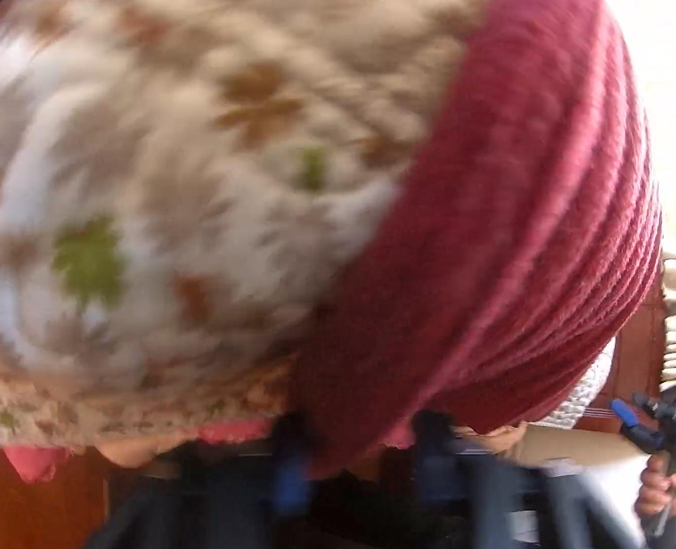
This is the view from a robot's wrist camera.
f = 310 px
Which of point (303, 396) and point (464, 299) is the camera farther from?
Point (303, 396), I'd say.
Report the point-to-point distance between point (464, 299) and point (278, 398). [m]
Straight line: 0.067 metres.
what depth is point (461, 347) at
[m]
Roughly 0.063 metres.
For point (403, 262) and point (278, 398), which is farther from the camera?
Point (278, 398) is farther.
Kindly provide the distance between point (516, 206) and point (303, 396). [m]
That's roughly 0.076 metres.
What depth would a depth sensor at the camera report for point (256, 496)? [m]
Roughly 0.057 metres from the viewpoint.
